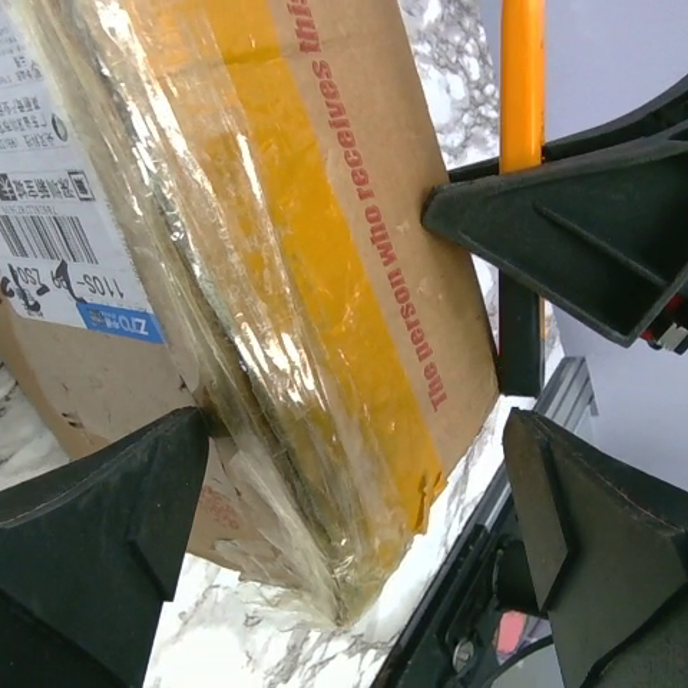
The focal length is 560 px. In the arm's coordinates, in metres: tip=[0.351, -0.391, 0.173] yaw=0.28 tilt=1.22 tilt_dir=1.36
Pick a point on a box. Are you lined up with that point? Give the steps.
Box: pixel (171, 189)
Spot straight below the gripper: (341, 421)
Error right in the picture ≈ -0.052 m
Error up in the picture ≈ 0.049 m
Picture right, in the arm's axes = (cos(yaw), sin(yaw)) = (cos(0.28), sin(0.28)) = (0.961, 0.276)
Picture up, in the arm's axes = (-sin(yaw), cos(yaw)) = (-0.276, 0.961)
Move = error right · picture right + error up · picture up = -0.052 · (0.961, 0.276) + 0.049 · (-0.276, 0.961) = (-0.063, 0.033) m
Target = tip + move = (0.351, -0.391) + (-0.063, 0.033) = (0.288, -0.358) m
Length of the move = √((-0.063)² + 0.033²) = 0.071 m
Lined up (within 0.02 m)? 0.071 ≥ 0.02, so no
